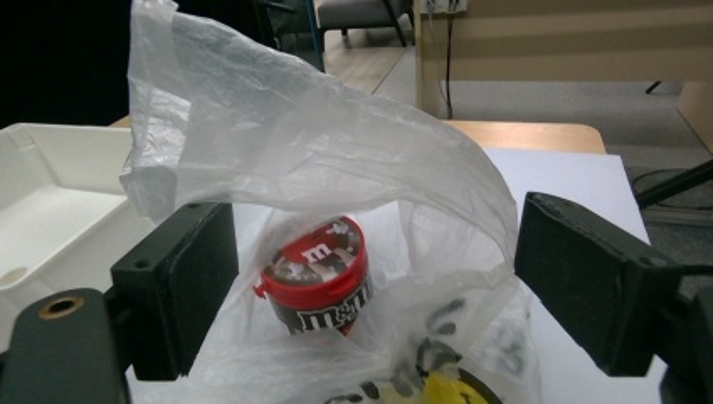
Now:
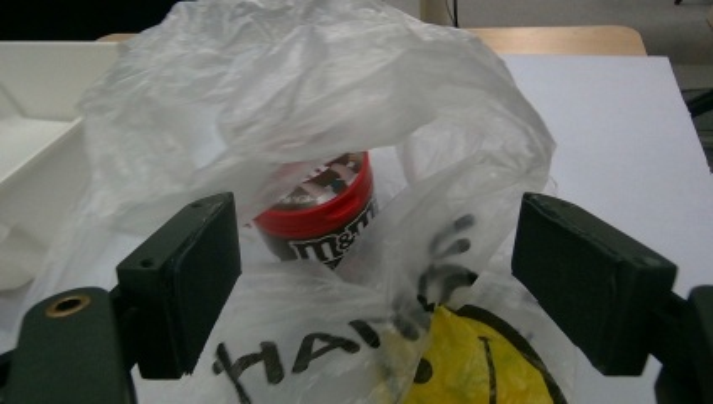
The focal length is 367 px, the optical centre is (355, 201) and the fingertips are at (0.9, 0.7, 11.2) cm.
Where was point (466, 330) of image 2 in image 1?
[451, 387]
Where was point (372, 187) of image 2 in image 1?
[367, 269]
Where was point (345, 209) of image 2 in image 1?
[345, 286]
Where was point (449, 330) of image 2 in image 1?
[437, 387]
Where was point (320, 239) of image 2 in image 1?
[323, 311]
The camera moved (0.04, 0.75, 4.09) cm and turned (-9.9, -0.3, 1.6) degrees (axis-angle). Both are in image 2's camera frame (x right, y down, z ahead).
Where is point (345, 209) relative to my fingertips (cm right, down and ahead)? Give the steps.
Same point in image 1: (345, 286)
Lens distortion: small
Corrected for the turn = (345, 286) rotated by (9.9, 0.3, -1.6) degrees = (349, 221)
Shift in y = 221 - 209 = 12 px
Pixels from centre = 221 - 201 = 20 px
Depth = (focal length · move down - pixels from centre · move ahead) / shift = (367 · 0.75 - 20 · 4.09) / 12 = (275.25 - 81.8) / 12 = 193.45 / 12 = 16.1 cm
Right of the camera = (x - centre x) · depth / focal length = (345 - 355) · 16.1 / 367 = -0.4 cm
Down from the camera = (y - centre y) · depth / focal length = (209 - 201) · 16.1 / 367 = 0.4 cm
From the fingertips = (right, down, depth) - fingertips = (-0.4, 0.4, 16.1) - (0.9, 0.7, 11.2) = (-1.3, -0.3, 4.9) cm
Between the fingers? no
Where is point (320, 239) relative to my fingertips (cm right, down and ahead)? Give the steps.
Same point in image 1: (323, 311)
Lens distortion: small
Corrected for the turn = (323, 311) rotated by (9.9, 0.3, -1.6) degrees = (328, 245)
Shift in x = 328 - 320 = 8 px, too small to triangulate
Depth ≈ 16.4 cm
Right of the camera = (x - centre x) · depth / focal length = (320 - 355) · 16.4 / 367 = -1.6 cm
Down from the camera = (y - centre y) · depth / focal length = (239 - 201) · 16.4 / 367 = 1.7 cm
From the fingertips = (right, down, depth) - fingertips = (-1.6, 1.7, 16.4) - (0.9, 0.7, 11.2) = (-2.5, 1.0, 5.2) cm
Between the fingers? no
